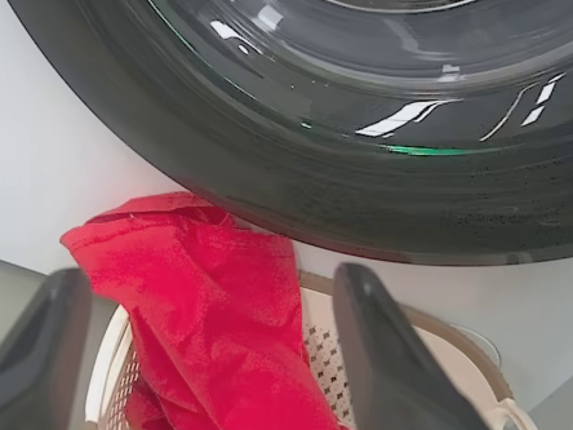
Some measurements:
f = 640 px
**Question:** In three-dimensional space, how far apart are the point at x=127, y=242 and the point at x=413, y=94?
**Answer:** 214 millimetres

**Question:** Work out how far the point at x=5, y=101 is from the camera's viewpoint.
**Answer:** 426 millimetres

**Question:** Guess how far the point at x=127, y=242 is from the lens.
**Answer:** 434 millimetres

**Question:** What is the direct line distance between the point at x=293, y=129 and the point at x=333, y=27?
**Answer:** 73 millimetres

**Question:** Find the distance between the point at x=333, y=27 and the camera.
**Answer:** 391 millimetres

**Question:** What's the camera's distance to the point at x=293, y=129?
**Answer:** 373 millimetres

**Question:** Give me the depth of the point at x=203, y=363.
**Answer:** 410 millimetres

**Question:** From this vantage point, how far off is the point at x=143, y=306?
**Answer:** 406 millimetres

